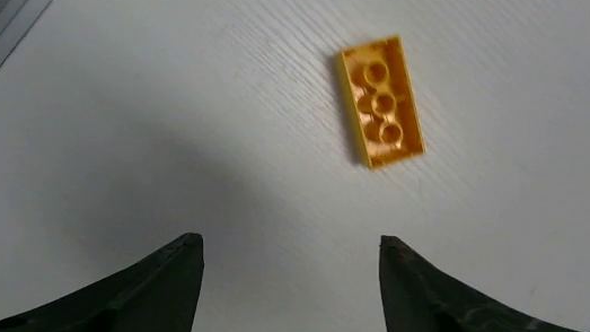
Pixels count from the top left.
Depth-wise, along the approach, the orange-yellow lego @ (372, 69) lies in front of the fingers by 119 mm.
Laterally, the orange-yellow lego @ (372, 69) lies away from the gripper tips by 40 mm to the right.
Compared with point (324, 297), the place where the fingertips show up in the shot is higher.
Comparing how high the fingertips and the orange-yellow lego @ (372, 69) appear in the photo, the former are lower.
